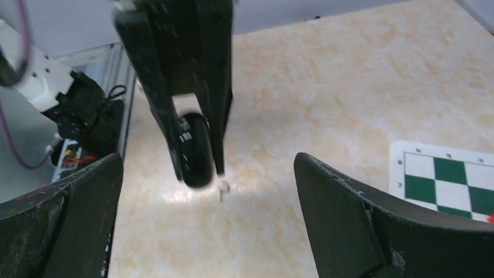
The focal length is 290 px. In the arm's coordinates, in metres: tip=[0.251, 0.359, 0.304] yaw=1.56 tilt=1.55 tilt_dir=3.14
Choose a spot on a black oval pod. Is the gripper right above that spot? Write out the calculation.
Black oval pod: at (195, 162)
Where the gripper would land: (247, 275)
Gap right in the picture ~ -0.014 m
Gap up in the picture ~ 0.016 m
Picture right, in the arm's axes = (cos(yaw), sin(yaw)) = (cos(1.56), sin(1.56)) = (0.011, 1.000)
Picture up, in the arm's axes = (-sin(yaw), cos(yaw)) = (-1.000, 0.011)
Move = gap right * picture right + gap up * picture up = -0.014 * (0.011, 1.000) + 0.016 * (-1.000, 0.011) = (-0.016, -0.014) m
New position = tip + move = (0.251, 0.359) + (-0.016, -0.014) = (0.235, 0.345) m
Distance to move = sqrt((-0.016)**2 + (-0.014)**2) = 0.021 m
Lined up (within 0.02 m)? 0.021 >= 0.02, so no
